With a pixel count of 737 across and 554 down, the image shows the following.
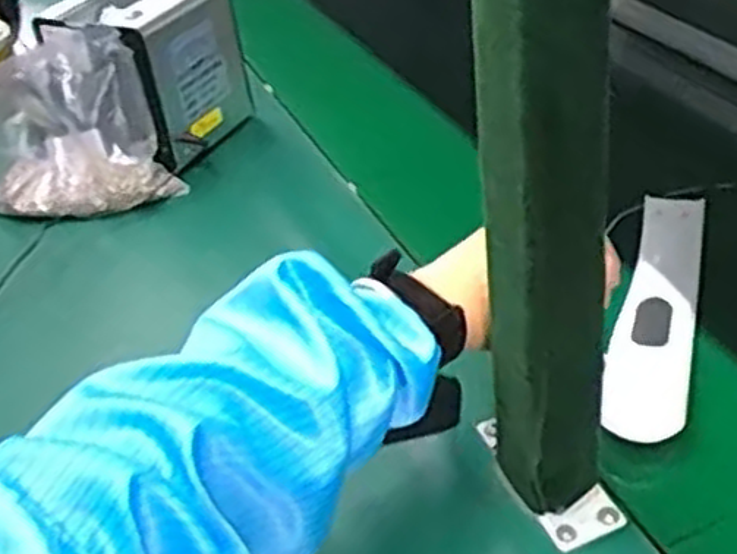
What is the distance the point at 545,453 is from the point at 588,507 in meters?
0.050

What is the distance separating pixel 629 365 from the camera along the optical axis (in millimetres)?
583

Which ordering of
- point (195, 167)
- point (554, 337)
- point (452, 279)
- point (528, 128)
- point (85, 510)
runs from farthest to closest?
point (195, 167) → point (452, 279) → point (554, 337) → point (528, 128) → point (85, 510)

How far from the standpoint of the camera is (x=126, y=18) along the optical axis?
830 millimetres

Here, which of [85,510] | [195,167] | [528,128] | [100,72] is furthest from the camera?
[195,167]

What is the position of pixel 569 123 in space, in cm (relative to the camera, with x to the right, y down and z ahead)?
(8.4, -6.4, 39.4)

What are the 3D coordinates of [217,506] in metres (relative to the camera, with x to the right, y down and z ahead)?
(-0.057, 0.087, 0.377)

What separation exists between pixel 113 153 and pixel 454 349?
1.391 feet

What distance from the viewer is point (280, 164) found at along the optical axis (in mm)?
835

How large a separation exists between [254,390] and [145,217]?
0.447 meters

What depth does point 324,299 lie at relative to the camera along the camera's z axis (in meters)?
0.442

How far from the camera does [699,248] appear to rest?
651 millimetres

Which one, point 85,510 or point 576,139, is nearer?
point 85,510

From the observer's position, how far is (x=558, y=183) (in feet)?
1.349

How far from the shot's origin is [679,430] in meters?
0.553

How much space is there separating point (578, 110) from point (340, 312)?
14.0cm

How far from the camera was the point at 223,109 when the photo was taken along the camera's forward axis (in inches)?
34.68

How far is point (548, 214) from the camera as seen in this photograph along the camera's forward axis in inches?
16.47

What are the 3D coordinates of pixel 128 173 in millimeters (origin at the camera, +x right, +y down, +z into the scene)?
(-204, -88, 817)

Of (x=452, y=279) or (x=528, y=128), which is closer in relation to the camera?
(x=528, y=128)

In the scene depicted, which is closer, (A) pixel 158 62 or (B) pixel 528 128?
(B) pixel 528 128

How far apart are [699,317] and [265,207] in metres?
0.395

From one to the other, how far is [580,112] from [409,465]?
244mm
